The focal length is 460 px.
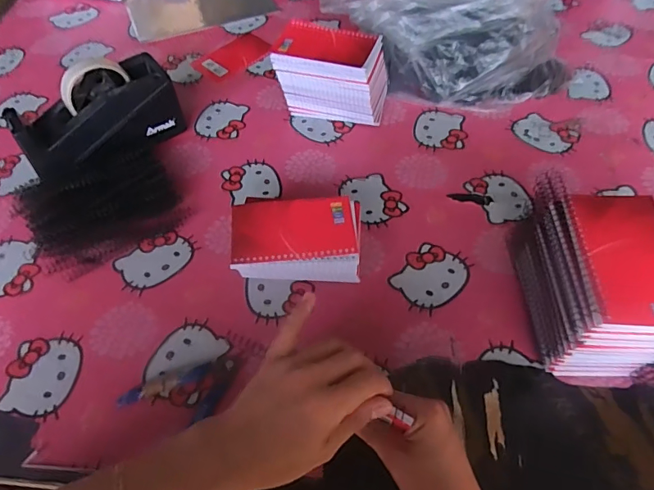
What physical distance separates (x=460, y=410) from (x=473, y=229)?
222 millimetres

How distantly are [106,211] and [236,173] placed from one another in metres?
0.169

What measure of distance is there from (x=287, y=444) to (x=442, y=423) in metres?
0.122

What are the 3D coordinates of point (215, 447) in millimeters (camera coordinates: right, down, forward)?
(-78, 142, 322)

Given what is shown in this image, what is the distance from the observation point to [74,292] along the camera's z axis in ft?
1.693

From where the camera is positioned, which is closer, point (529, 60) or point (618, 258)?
point (618, 258)

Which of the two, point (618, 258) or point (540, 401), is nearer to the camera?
point (618, 258)

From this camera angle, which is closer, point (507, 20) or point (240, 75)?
point (507, 20)

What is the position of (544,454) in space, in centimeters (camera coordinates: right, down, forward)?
(19.6, 18.8, 41.1)

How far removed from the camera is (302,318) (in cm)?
37.2

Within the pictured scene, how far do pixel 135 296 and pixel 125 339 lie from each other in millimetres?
54

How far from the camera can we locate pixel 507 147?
0.641 m

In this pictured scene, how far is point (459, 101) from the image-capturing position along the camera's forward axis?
0.678 meters

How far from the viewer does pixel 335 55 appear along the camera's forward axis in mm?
604

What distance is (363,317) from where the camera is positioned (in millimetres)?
491

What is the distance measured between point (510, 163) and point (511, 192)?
5.7cm

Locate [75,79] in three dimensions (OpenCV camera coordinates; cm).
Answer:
(-31.8, -21.0, 58.1)

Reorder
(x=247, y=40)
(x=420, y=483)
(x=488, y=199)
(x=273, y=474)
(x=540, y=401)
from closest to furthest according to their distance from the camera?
(x=273, y=474)
(x=420, y=483)
(x=540, y=401)
(x=488, y=199)
(x=247, y=40)

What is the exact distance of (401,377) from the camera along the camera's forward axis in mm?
454

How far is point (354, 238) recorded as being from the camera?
0.483 meters

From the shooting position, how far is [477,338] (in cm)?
47.5

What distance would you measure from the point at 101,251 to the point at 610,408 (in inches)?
22.16

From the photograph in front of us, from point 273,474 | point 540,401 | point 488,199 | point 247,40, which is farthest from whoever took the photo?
point 247,40
